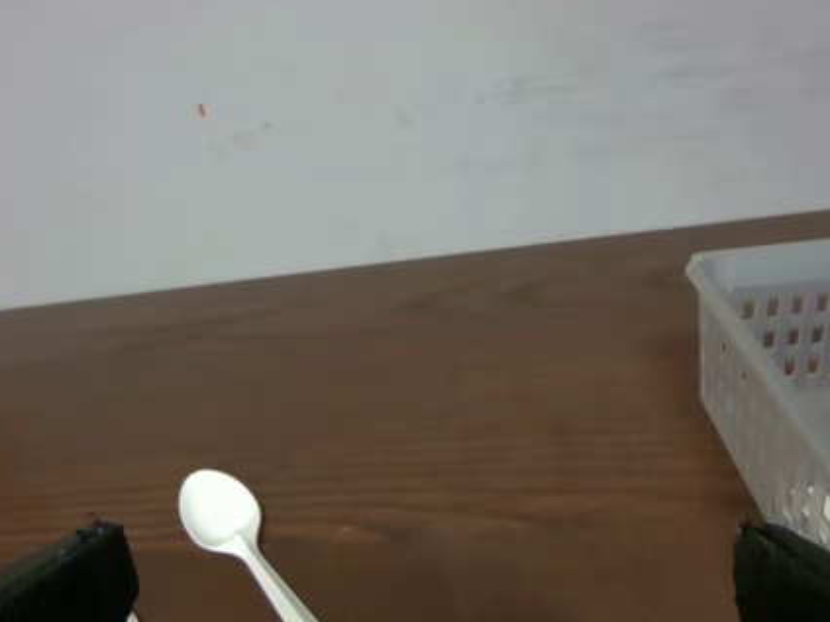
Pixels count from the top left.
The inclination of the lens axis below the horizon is 27°.
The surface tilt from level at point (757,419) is 82°.
